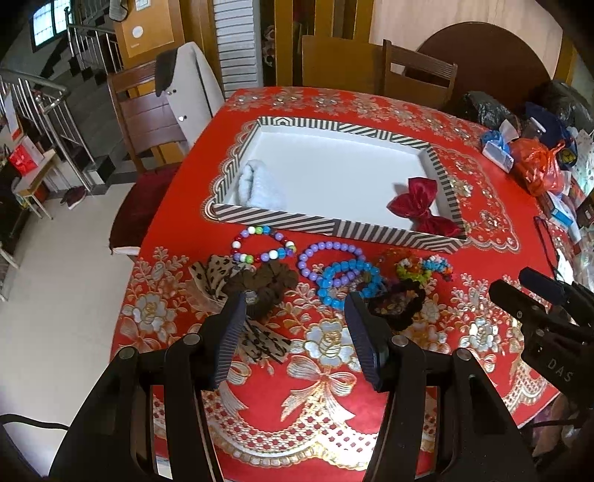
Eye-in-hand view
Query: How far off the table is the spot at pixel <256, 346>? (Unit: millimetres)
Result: 16 mm.
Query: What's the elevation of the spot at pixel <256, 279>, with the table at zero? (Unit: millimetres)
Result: 18 mm.
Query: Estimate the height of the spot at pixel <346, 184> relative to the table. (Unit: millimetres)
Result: 0 mm.
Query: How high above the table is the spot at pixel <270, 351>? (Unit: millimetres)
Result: 23 mm.
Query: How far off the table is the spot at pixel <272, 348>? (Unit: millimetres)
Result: 23 mm.
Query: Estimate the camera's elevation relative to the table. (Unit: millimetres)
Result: 232 mm.
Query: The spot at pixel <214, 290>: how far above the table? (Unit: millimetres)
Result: 26 mm.
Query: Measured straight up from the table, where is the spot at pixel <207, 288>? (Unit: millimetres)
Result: 24 mm.
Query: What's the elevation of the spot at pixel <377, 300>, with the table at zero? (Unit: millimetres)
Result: 18 mm.
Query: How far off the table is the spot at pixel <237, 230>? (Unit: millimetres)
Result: 0 mm.
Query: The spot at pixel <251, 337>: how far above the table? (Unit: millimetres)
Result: 16 mm.
